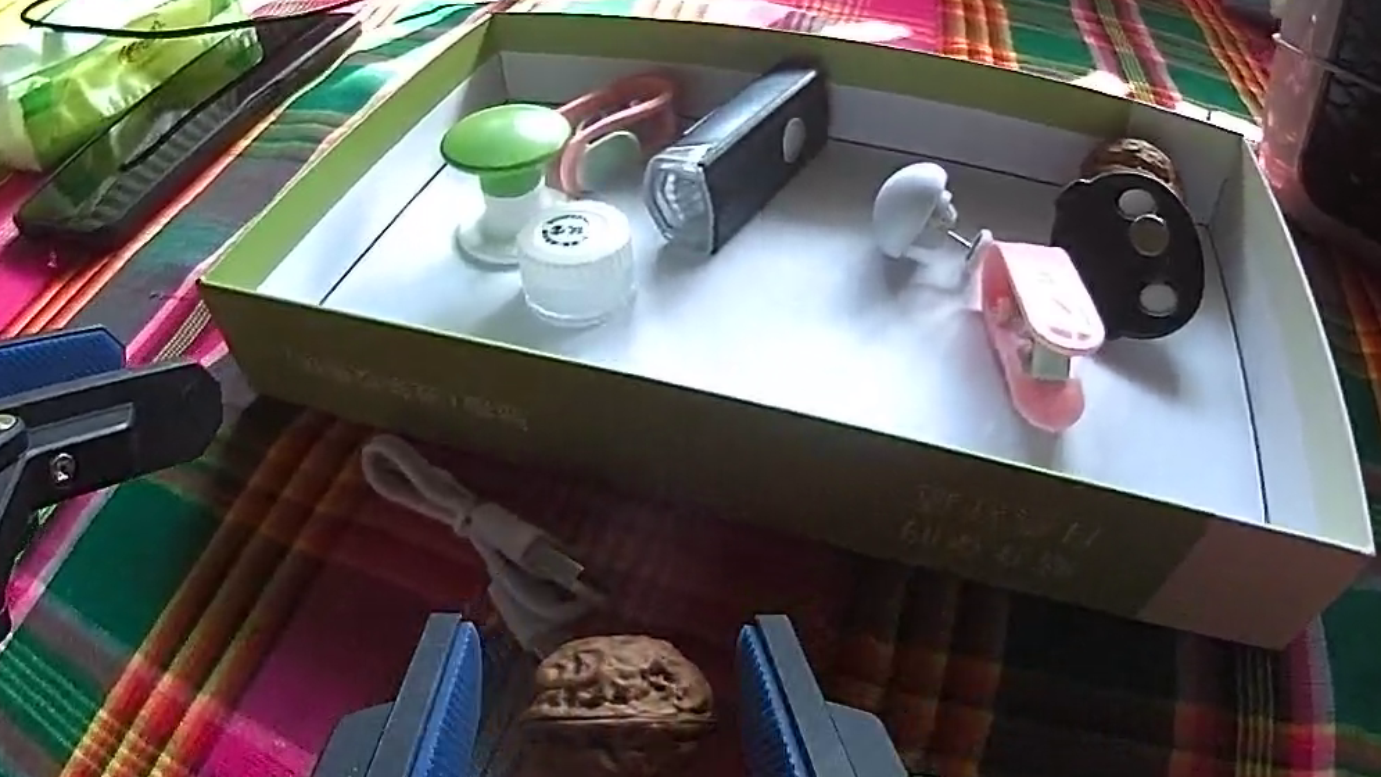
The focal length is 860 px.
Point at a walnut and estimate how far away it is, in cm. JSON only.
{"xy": [617, 718], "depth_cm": 11.7}
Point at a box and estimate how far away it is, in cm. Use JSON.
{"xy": [795, 379], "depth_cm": 18.7}
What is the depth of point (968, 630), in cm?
14.3
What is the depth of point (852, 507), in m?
0.144
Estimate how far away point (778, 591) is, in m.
0.153
